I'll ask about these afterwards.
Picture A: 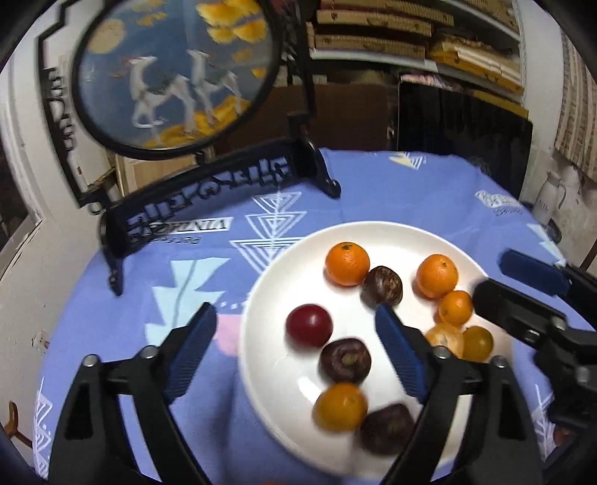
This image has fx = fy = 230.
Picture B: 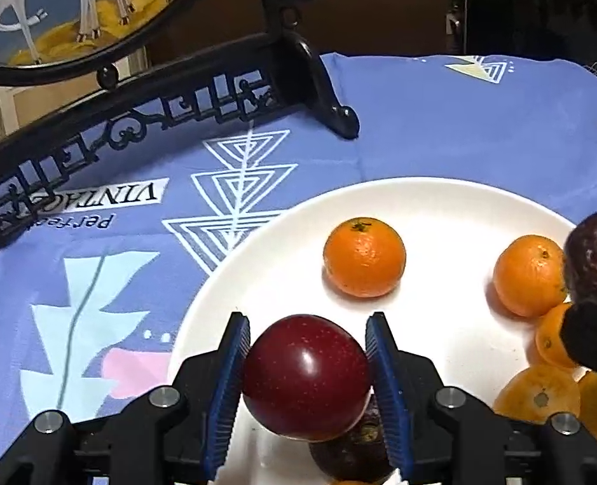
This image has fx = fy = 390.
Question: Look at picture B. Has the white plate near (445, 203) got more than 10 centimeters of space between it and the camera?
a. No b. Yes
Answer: b.

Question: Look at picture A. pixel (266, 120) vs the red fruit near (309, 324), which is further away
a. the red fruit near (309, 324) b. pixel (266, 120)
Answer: b.

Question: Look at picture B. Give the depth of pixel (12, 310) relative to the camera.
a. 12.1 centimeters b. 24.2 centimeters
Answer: b.

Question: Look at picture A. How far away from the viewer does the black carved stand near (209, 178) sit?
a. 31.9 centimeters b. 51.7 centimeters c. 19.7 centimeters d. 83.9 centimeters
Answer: a.

